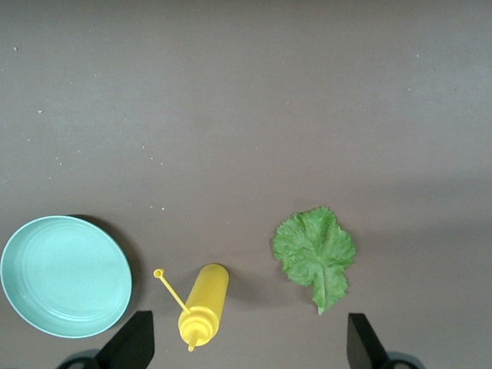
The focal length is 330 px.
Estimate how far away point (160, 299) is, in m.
0.530
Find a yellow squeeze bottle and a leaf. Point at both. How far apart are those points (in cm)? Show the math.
Yellow squeeze bottle: pixel (202, 310), depth ~ 38.4 cm
Leaf: pixel (312, 246), depth ~ 50.0 cm
Gap across the image ~ 15.3 cm
Depth gap = 50.0 - 38.4 = 11.6 cm
Total distance = sqrt(gap across the image**2 + depth gap**2) = sqrt(15.3**2 + 11.6**2) = 19.2 cm
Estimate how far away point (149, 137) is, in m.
0.483
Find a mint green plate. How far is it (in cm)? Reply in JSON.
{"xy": [65, 272], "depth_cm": 51.7}
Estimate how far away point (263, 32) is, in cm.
45.5
